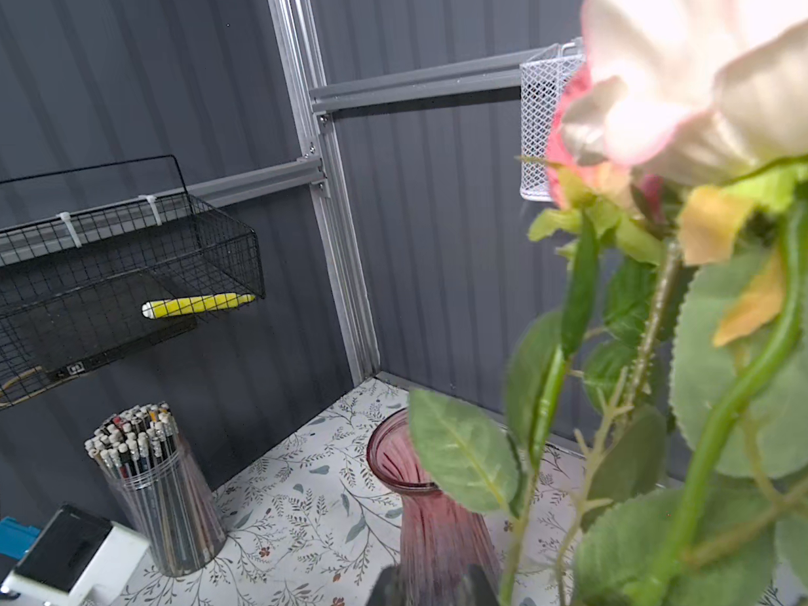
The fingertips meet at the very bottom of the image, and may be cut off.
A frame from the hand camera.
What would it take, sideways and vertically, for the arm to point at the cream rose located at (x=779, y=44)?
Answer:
Right 5.3 cm, then up 9.6 cm
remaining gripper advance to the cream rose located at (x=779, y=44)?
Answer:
~1.9 cm
